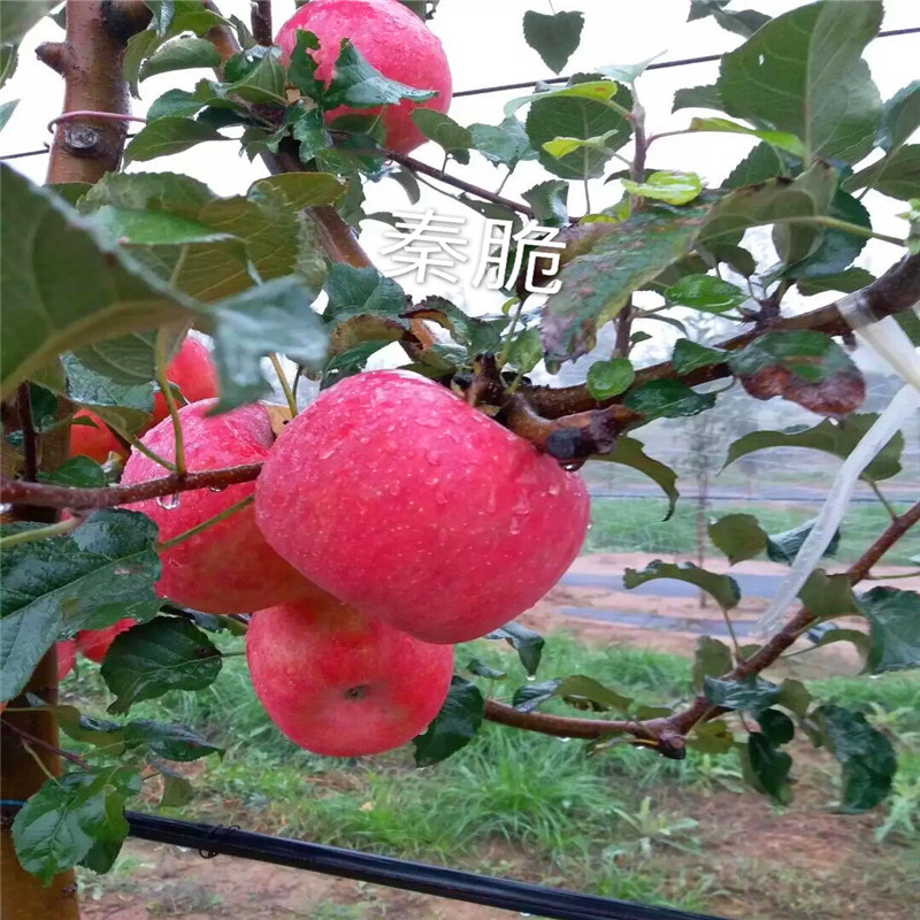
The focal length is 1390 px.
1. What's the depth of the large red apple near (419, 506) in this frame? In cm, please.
Around 36.9 cm.
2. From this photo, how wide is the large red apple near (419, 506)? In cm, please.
I'd put it at 8.6 cm.
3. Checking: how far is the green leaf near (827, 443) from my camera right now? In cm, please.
The depth is 55.8 cm.
